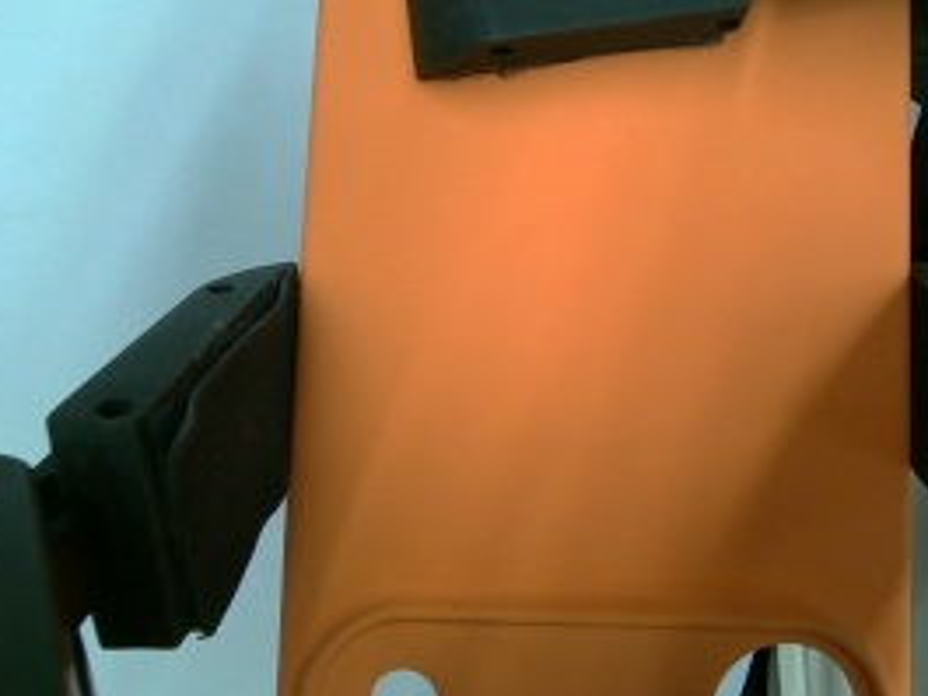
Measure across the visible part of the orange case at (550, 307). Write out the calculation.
True span ≈ 6.7 cm
Opposite edges: (306, 307), (905, 307)
Apparent span = 905 − 306 = 599 px
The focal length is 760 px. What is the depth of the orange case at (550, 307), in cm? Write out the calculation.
Distance = focal length × true span / apparent span = 760 × 6.7 / 599 = 8.5 cm
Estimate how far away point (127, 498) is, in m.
0.060
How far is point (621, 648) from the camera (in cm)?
8.0
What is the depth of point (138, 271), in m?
0.193
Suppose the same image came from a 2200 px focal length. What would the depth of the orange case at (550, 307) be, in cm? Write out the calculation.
Distance = focal length × true span / apparent span = 2200 × 6.7 / 599 = 24.6 cm
